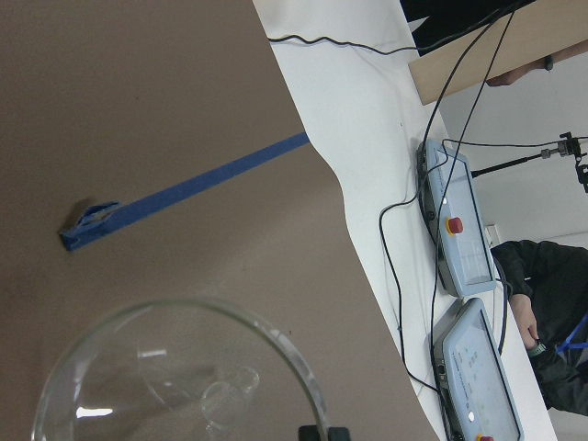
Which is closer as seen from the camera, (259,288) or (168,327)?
(168,327)

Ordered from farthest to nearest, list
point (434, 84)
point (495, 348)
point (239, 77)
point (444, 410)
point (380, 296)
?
1. point (434, 84)
2. point (495, 348)
3. point (444, 410)
4. point (380, 296)
5. point (239, 77)

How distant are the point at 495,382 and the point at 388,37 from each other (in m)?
0.68

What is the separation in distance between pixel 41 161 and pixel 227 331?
0.440 feet

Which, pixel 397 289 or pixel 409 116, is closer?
pixel 397 289

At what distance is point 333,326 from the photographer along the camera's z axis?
0.34 m

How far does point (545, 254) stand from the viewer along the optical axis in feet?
4.73

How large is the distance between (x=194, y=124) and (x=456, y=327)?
59.6 cm

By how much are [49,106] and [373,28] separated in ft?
2.30

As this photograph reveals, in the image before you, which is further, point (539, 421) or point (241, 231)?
point (539, 421)

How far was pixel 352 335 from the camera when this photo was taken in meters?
0.35

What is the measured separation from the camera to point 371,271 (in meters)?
0.60

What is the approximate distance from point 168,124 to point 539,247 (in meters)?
1.52

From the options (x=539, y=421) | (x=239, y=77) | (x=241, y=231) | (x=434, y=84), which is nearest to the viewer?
(x=241, y=231)

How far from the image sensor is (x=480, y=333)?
0.77 metres

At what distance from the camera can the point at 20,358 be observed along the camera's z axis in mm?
177

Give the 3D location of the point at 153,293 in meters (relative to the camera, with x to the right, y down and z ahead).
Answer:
(-0.075, 0.038, 0.229)

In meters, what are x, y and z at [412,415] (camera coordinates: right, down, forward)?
(0.111, 0.181, 0.398)

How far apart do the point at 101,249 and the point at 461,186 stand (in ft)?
2.60

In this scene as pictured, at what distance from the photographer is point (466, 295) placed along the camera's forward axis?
2.477ft

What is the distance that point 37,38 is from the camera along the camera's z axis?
211 millimetres

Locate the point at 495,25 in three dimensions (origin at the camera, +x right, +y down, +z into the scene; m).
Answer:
(0.363, -0.355, 0.766)

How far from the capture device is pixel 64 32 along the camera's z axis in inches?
8.77
